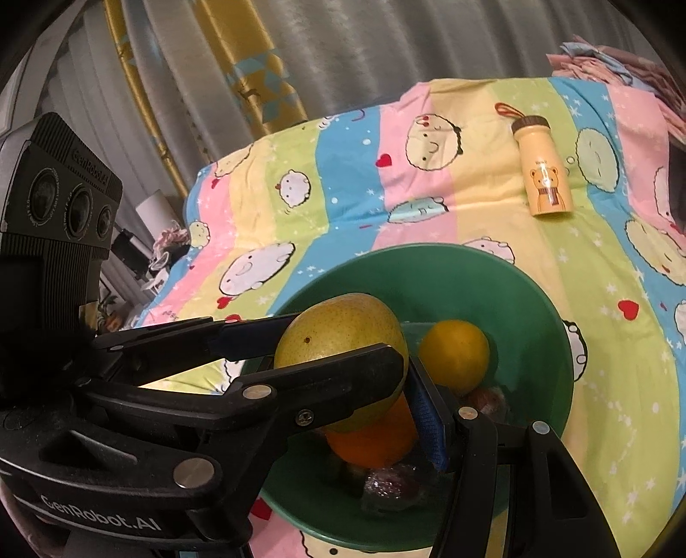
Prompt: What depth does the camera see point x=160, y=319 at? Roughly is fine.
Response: It's 0.47 metres away.

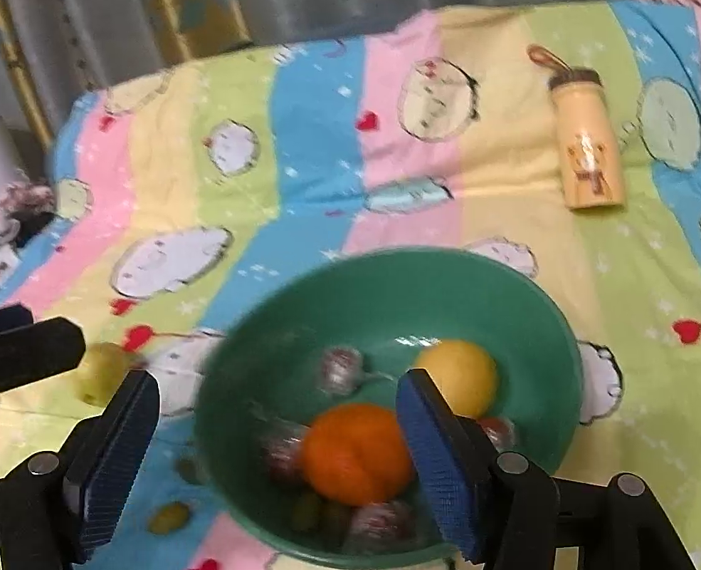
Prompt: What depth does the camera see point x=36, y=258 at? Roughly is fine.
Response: It's 0.58 metres away.

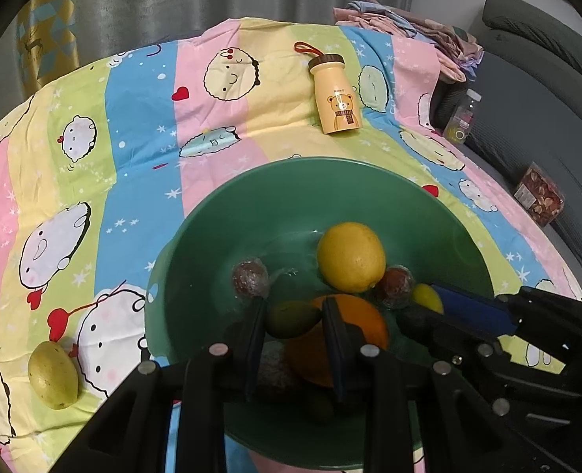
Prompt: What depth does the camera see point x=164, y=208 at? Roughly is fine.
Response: It's 0.26 metres away.

